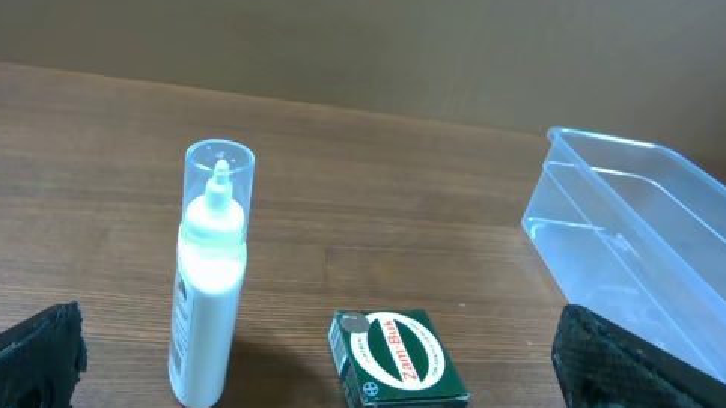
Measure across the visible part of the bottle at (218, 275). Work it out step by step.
Real span ≈ 2.9 cm
Opposite edges: (176, 272), (242, 277)
Span in the image = √((242 − 176)² + (277 − 272)²) = 66 px
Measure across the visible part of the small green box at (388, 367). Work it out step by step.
Real span ≈ 6.7 cm
Opposite edges: (337, 368), (454, 366)
Span in the image = √((454 − 337)² + (368 − 366)²) = 117 px
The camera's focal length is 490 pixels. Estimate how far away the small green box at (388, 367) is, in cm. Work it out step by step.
Distance = focal length × real span ÷ span in the image = 490 × 6.7 ÷ 117 = 28.1 cm
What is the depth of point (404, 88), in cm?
63.1
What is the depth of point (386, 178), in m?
0.50
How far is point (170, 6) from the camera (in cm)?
55.0
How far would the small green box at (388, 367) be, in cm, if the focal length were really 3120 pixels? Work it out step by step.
Distance = focal length × real span ÷ span in the image = 3120 × 6.7 ÷ 117 = 178.7 cm
